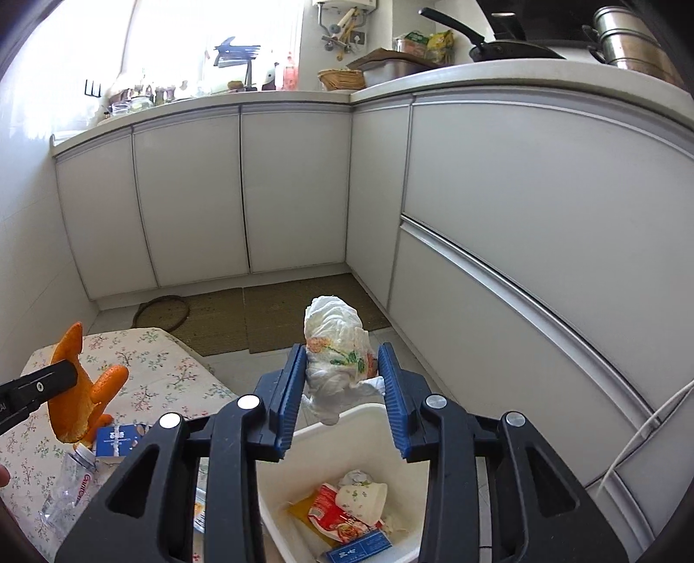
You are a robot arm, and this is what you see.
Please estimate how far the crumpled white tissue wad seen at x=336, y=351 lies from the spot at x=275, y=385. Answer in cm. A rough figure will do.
3cm
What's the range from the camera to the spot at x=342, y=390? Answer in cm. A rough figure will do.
11cm
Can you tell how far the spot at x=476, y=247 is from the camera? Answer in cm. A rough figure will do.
45cm
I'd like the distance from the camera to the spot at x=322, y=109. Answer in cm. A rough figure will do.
79cm
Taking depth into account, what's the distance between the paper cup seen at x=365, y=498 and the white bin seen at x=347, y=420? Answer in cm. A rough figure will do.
19cm
